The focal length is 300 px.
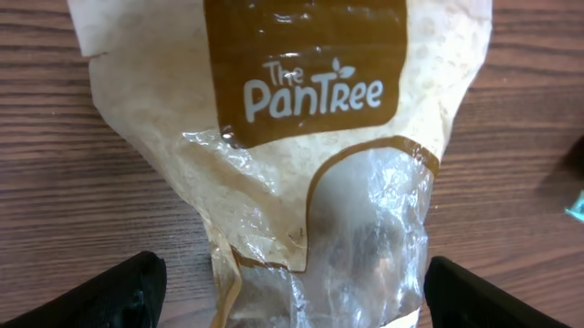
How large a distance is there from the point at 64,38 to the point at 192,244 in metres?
0.103

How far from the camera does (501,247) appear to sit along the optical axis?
0.190 m

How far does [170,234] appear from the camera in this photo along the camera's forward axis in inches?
5.78

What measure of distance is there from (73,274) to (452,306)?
16.9 cm

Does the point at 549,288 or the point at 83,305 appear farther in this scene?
the point at 549,288

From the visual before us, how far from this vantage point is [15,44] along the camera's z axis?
0.340 ft

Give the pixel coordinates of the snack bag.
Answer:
(301, 137)

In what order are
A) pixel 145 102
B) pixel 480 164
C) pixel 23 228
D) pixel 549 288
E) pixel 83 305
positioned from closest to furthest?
1. pixel 83 305
2. pixel 145 102
3. pixel 23 228
4. pixel 480 164
5. pixel 549 288

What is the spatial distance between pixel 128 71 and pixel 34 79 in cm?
4.4

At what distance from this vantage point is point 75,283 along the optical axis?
0.490 feet

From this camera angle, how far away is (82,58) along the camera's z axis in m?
0.109

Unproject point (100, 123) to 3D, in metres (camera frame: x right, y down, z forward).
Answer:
(-0.078, -0.017, 0.120)

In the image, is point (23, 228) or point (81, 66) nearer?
point (81, 66)

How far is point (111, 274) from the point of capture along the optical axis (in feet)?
0.247

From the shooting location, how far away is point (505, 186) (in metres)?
0.169

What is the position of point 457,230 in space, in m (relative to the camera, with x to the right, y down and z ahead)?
(0.099, 0.040, 0.178)

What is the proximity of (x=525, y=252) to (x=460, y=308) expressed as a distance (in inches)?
6.52

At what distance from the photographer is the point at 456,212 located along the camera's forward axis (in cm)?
17.1
